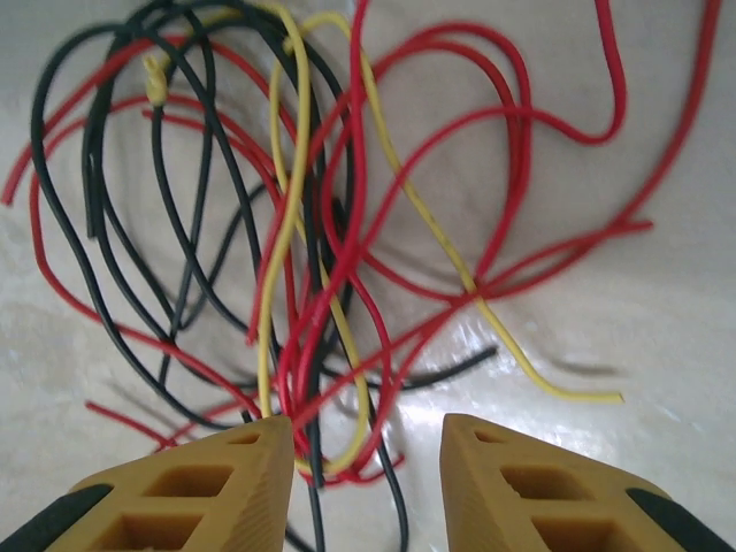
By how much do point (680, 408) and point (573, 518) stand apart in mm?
107

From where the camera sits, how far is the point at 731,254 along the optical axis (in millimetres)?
128

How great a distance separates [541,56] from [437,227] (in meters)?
0.06

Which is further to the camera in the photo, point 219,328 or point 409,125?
point 219,328

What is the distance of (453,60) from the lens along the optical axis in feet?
0.46

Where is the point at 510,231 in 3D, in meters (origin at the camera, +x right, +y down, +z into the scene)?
(0.046, -0.013, 0.144)

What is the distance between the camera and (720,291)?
13.1 centimetres

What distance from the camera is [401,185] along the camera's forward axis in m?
0.15

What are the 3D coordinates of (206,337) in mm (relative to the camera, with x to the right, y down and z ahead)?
(-65, 26, 185)

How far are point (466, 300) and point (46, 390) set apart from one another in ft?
0.68

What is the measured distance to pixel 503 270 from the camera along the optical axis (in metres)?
0.15

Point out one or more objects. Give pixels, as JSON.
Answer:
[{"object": "cables", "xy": [305, 230]}]

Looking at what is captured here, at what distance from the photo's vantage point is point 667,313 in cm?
13.5

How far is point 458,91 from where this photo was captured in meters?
0.14

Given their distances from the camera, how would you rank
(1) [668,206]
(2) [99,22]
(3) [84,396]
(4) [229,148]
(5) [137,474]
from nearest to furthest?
1. (5) [137,474]
2. (1) [668,206]
3. (4) [229,148]
4. (2) [99,22]
5. (3) [84,396]

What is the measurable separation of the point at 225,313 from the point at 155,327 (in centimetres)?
3.7

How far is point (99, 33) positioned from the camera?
0.16m

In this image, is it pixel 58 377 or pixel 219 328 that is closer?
pixel 219 328
